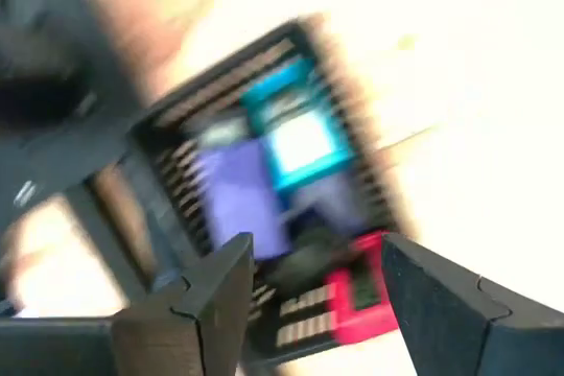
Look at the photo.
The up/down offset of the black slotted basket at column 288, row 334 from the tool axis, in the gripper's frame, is 8.7cm down.
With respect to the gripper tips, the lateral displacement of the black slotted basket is 0.7cm left.
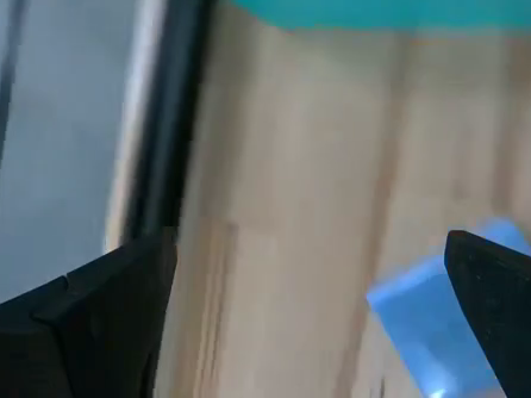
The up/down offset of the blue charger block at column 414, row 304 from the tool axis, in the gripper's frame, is 2.5cm down.
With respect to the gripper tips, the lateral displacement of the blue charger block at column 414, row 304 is 3.5cm right.
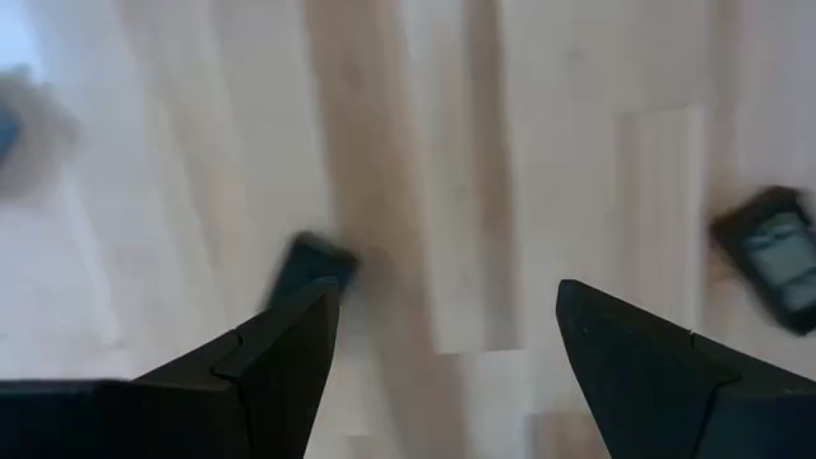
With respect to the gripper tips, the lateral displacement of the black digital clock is 14.5cm right.
